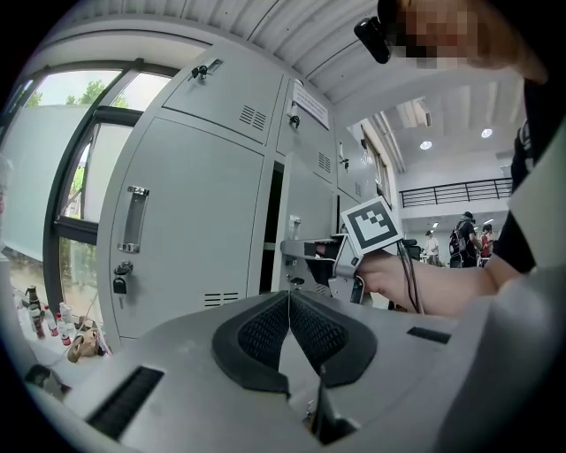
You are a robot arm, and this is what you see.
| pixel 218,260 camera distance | 23.1 cm |
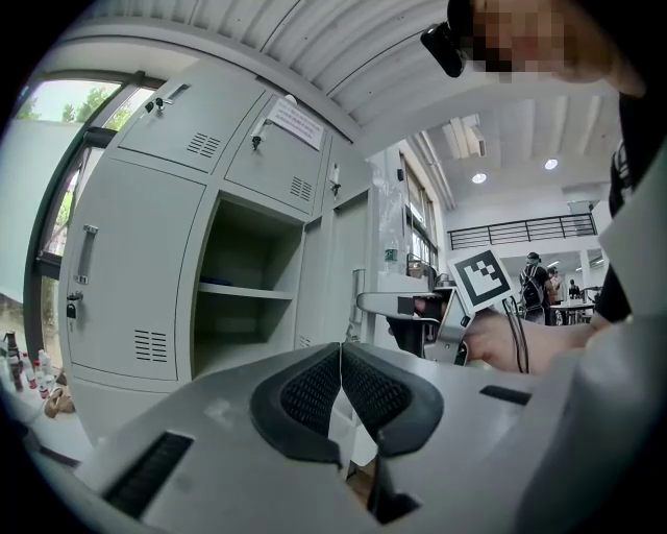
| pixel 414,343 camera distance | 20.8 cm |
